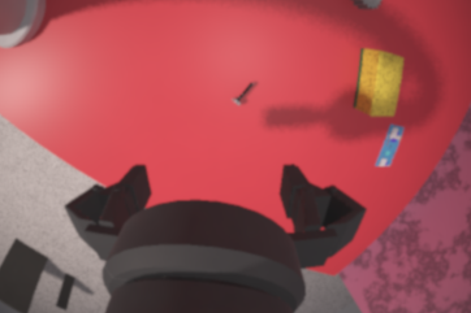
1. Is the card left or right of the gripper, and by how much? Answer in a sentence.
Measured sideways from the fingers, the position of the card is 31.7cm to the right.
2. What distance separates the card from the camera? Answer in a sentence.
The range from the camera to the card is 34.4cm.
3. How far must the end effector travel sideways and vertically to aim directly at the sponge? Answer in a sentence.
The gripper is lined up with the sponge once it moves 20.6cm to the right and 5.8cm up.
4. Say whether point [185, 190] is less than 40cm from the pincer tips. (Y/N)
Y
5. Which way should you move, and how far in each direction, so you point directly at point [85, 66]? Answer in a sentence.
The gripper is lined up with point [85, 66] once it moves 15.2cm to the left and 7.6cm up.
